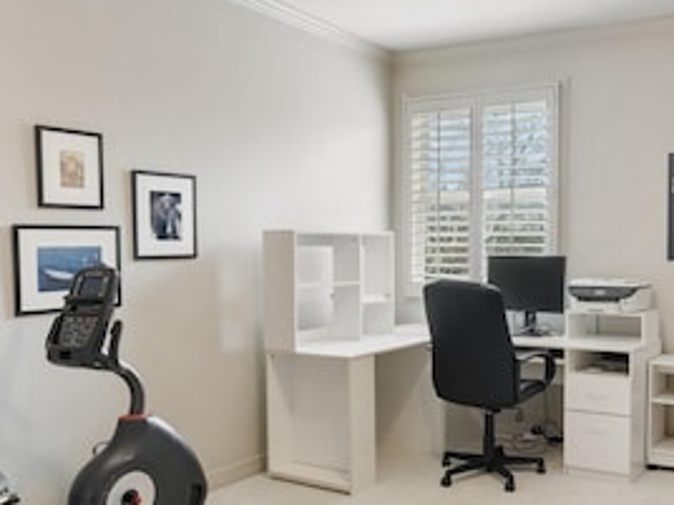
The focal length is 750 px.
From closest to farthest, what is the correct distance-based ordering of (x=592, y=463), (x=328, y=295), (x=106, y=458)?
(x=106, y=458) < (x=592, y=463) < (x=328, y=295)

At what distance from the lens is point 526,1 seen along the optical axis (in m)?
4.22

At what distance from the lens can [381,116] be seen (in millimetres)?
5511

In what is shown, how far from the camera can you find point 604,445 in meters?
3.98

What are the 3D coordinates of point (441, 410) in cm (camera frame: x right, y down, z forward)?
(67, 100, 462)

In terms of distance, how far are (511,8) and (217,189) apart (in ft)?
6.53

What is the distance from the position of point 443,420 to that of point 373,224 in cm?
155

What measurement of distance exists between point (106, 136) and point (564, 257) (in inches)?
105

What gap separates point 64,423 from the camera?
138 inches

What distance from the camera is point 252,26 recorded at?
447cm

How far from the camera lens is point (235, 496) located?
13.3ft

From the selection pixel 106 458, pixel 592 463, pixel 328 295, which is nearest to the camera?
pixel 106 458

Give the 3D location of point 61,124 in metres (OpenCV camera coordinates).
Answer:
(-1.14, -0.54, 3.53)

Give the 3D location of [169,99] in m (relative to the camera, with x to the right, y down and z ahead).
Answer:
(-0.79, -0.76, 4.01)

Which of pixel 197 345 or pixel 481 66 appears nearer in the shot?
pixel 197 345

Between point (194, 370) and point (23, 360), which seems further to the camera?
point (194, 370)

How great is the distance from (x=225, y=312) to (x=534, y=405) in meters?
2.14

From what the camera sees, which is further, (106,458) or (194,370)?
(194,370)

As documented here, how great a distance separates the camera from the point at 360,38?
522 centimetres

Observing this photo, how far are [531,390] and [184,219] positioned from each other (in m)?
2.07

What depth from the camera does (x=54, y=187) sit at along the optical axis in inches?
137

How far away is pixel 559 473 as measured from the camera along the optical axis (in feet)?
13.6

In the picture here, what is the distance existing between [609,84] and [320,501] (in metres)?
3.08
